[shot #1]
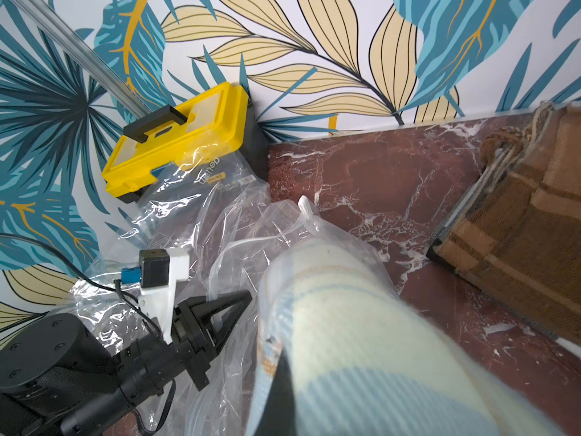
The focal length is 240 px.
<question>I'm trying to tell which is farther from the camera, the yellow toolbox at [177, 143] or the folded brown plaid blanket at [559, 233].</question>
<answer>the yellow toolbox</answer>
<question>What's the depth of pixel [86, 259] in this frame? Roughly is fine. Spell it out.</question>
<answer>sixty-one centimetres</answer>
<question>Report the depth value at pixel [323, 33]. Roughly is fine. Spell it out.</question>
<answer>forty-three centimetres</answer>
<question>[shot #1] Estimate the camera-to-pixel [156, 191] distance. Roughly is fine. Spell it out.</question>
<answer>forty-eight centimetres</answer>
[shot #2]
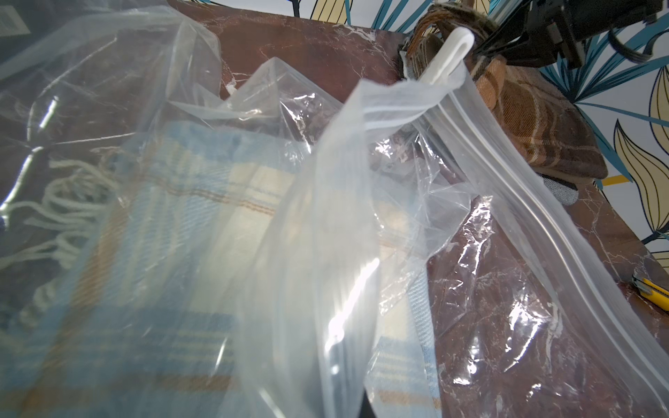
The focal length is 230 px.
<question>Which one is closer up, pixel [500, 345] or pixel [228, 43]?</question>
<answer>pixel [500, 345]</answer>
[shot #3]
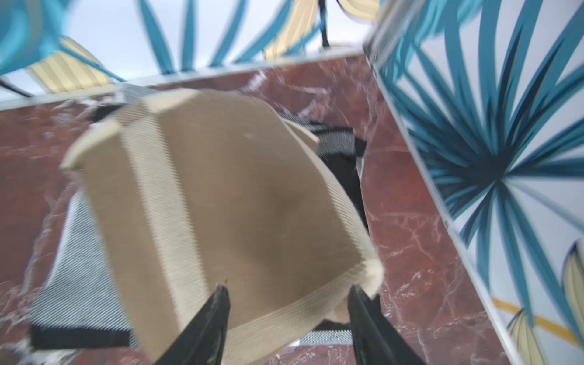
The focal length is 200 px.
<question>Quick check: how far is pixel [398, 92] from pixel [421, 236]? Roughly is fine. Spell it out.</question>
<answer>twenty-five centimetres</answer>
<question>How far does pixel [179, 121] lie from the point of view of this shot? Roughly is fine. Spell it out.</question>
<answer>nineteen centimetres</answer>
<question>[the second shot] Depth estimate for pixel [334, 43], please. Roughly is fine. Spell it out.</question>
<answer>thirty-eight centimetres</answer>
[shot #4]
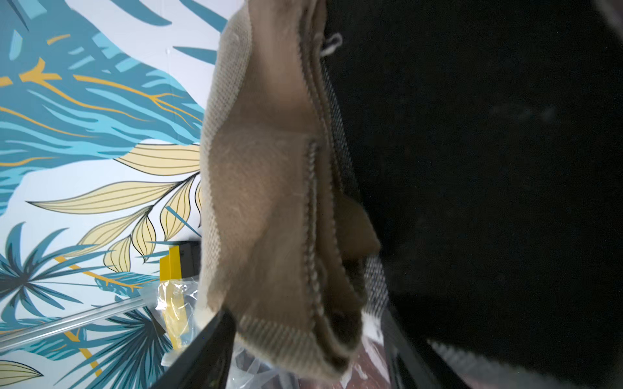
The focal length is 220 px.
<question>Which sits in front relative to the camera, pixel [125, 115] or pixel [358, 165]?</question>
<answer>pixel [358, 165]</answer>
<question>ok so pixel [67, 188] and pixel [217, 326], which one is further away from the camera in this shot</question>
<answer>pixel [67, 188]</answer>
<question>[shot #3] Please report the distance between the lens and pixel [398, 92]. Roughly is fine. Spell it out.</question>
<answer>thirty-eight centimetres</answer>
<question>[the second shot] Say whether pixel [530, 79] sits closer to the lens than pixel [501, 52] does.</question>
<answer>no</answer>
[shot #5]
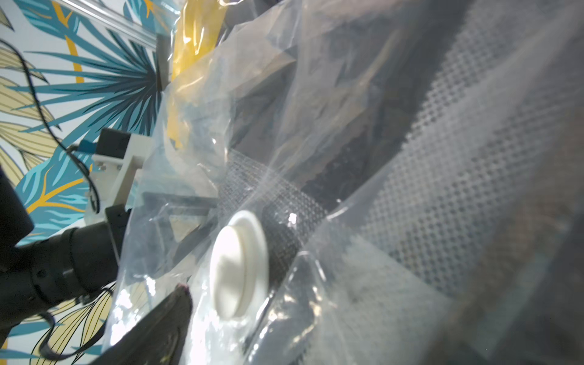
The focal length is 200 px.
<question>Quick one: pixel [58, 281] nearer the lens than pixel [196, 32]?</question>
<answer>yes</answer>
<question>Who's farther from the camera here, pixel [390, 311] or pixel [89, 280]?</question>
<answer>pixel [89, 280]</answer>
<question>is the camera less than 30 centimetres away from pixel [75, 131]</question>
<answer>no</answer>
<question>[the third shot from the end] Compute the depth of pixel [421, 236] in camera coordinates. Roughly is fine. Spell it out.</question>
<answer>twenty-seven centimetres</answer>
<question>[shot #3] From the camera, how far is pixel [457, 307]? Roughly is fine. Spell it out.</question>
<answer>twenty-five centimetres</answer>
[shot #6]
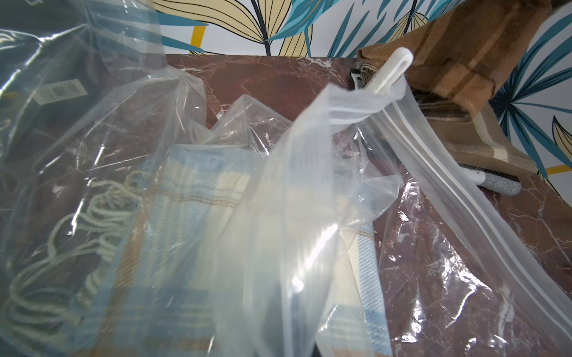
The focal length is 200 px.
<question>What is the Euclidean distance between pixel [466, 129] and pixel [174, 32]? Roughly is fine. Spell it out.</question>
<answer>fifty-six centimetres</answer>
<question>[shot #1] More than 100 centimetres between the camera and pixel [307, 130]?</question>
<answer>no</answer>
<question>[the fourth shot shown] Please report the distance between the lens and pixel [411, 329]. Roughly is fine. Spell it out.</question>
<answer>eight centimetres</answer>
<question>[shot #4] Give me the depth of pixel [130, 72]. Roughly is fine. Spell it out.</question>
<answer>twenty-nine centimetres</answer>
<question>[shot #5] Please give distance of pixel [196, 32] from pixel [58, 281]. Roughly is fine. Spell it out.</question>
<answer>twenty-eight centimetres</answer>
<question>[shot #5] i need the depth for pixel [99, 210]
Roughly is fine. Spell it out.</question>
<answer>twenty-one centimetres</answer>
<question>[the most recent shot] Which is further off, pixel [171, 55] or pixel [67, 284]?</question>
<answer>pixel [171, 55]</answer>
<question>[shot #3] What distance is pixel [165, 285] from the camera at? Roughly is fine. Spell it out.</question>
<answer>seventeen centimetres</answer>
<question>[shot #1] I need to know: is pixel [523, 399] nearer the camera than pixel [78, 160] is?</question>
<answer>yes</answer>
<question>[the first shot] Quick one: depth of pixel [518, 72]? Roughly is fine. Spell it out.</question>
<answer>thirty-nine centimetres</answer>
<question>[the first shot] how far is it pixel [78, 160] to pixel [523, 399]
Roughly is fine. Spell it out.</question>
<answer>eighty-nine centimetres</answer>
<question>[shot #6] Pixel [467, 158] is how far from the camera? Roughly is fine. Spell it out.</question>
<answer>thirty-five centimetres</answer>
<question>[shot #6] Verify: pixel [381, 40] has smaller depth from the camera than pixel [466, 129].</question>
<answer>no</answer>
